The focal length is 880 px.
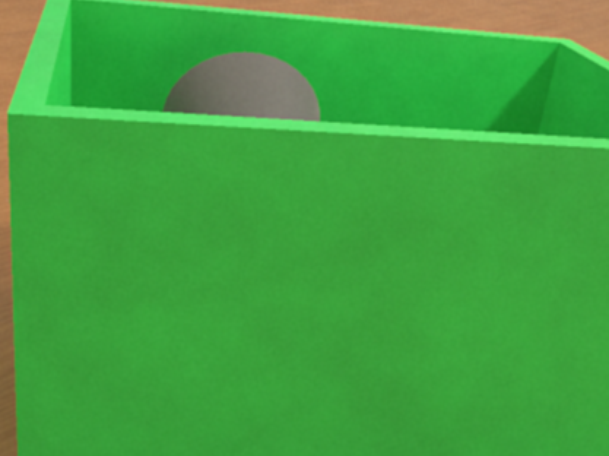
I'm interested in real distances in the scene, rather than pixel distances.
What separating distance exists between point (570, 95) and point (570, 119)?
1.4cm

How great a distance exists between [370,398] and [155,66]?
224 millimetres

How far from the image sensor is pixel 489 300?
0.357m

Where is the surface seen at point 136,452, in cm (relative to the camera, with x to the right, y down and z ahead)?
(-6.8, 9.1, 35.7)

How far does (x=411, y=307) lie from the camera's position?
1.152 feet

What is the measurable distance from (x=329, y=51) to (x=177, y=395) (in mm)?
230

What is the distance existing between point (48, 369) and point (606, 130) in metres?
0.308

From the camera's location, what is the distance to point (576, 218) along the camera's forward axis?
1.139 ft

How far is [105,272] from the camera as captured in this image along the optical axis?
0.320 meters

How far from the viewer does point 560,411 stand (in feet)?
1.281

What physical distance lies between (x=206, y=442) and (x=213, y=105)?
149mm

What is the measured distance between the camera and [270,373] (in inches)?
13.87

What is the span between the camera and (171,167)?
307 millimetres

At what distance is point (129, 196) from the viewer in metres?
0.309

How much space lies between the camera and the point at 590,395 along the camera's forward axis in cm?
39.0

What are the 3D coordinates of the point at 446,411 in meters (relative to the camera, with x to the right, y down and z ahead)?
(0.062, 0.080, 0.378)

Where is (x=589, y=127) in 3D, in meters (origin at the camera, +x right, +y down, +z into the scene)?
(0.158, -0.056, 0.483)

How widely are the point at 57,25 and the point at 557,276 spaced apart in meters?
0.247
